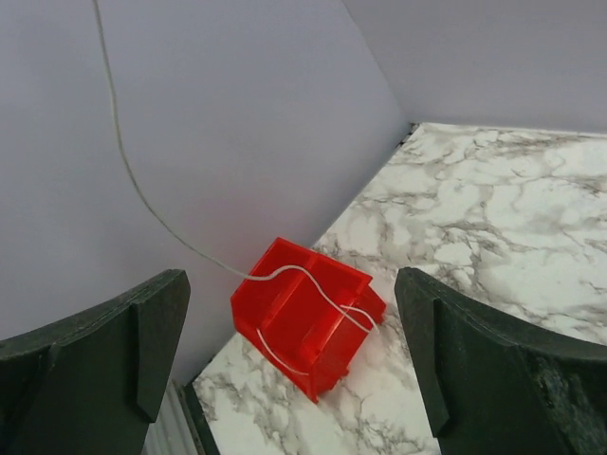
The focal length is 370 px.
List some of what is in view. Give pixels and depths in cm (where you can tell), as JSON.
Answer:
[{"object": "red bin", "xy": [303, 327], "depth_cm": 59.5}, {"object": "cable", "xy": [309, 274]}]

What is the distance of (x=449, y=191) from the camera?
62.7 centimetres

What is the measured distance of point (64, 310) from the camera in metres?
0.586

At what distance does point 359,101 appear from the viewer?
0.762 metres

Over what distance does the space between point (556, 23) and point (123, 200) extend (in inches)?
25.60

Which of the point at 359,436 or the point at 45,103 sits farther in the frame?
the point at 45,103

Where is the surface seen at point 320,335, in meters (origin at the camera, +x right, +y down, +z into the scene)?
(0.022, 0.166, 0.586)

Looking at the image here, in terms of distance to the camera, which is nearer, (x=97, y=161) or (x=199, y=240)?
(x=97, y=161)

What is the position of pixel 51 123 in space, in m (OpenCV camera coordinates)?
(-0.356, -0.148, 0.515)

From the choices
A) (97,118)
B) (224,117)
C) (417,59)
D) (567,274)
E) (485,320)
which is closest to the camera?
(485,320)

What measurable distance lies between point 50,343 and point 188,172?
0.583 meters

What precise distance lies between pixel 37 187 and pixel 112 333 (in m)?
0.556

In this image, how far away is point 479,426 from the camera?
8.2 cm

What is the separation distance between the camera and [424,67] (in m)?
0.680

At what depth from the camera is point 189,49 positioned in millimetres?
577

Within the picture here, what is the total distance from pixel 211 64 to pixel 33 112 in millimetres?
261

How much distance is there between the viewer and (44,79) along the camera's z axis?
1.631 feet

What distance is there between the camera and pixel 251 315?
0.662 m
